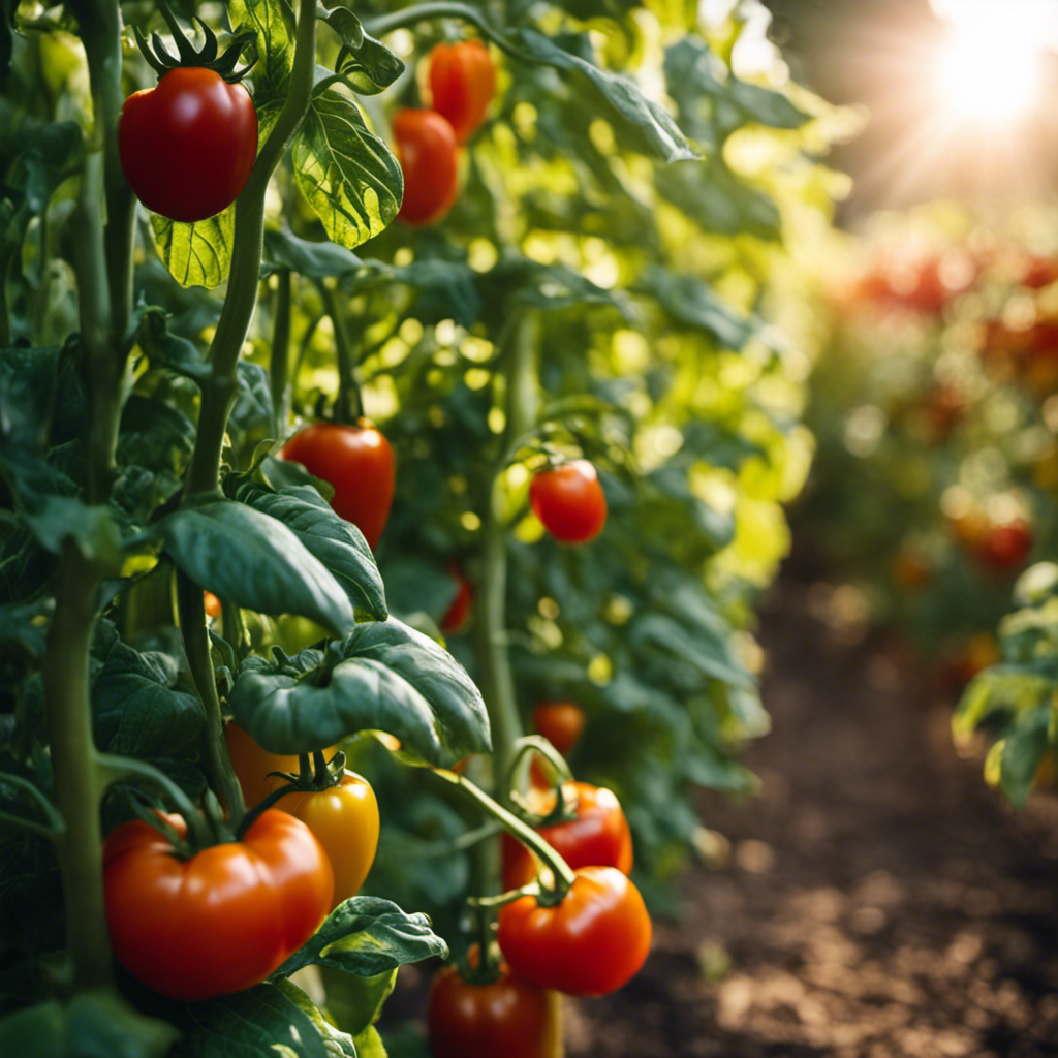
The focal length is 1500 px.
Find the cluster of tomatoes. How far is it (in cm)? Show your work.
Pixel: (441, 129)
Edge pixels: (411, 222), (471, 40)
Apparent size = √((471 − 411)² + (222 − 40)²) = 192 px
True size ≈ 11.5 cm
Distance = focal length × true size ÷ apparent size = 1500 × 11.5 ÷ 192 = 89.8 cm
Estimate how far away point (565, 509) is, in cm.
86.2
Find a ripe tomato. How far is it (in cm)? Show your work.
Pixel: (213, 905)
Edge pixels: (106, 924), (334, 881)
Apparent size = √((334 − 106)² + (924 − 881)²) = 232 px
True size ≈ 8.4 cm
Distance = focal length × true size ÷ apparent size = 1500 × 8.4 ÷ 232 = 54.3 cm
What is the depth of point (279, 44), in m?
0.608
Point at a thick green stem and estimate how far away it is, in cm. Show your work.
Pixel: (79, 766)
Edge pixels: (69, 540), (88, 985)
Apparent size = √((88 − 69)² + (985 − 540)²) = 445 px
True size ≈ 16.0 cm
Distance = focal length × true size ÷ apparent size = 1500 × 16.0 ÷ 445 = 53.9 cm
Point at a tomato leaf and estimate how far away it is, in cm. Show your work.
Pixel: (364, 695)
Edge pixels: (232, 691), (483, 702)
Apparent size = √((483 − 232)² + (702 − 691)²) = 251 px
True size ≈ 9.5 cm
Distance = focal length × true size ÷ apparent size = 1500 × 9.5 ÷ 251 = 56.8 cm
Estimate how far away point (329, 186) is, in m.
0.628
